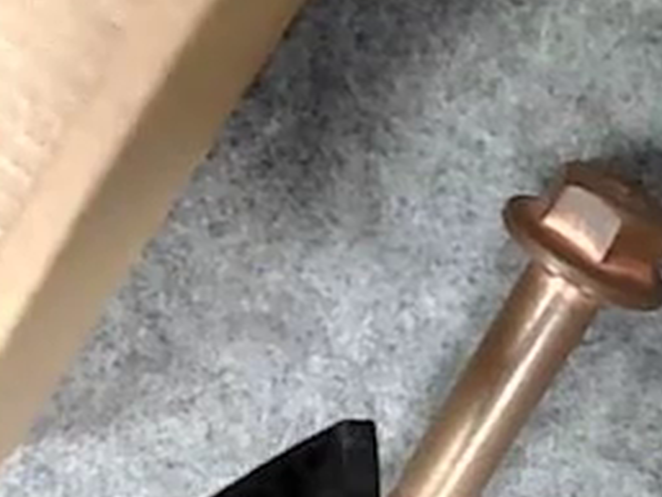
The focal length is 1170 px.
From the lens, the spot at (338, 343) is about 15.4 centimetres away.
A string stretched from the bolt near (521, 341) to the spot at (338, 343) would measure 2.5 centimetres.
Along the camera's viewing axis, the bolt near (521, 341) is 14.5 centimetres out.
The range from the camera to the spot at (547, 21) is 13.8 centimetres.
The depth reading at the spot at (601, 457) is 14.9 centimetres.
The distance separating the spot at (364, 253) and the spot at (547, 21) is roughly 3.7 centimetres.
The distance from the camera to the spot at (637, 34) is 13.6 centimetres.
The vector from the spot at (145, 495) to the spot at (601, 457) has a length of 6.4 centimetres.
